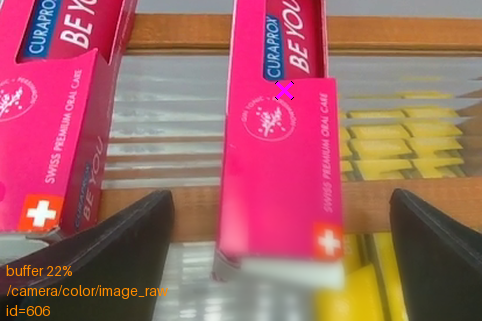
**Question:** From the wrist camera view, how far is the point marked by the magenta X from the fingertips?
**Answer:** around 0.036 m

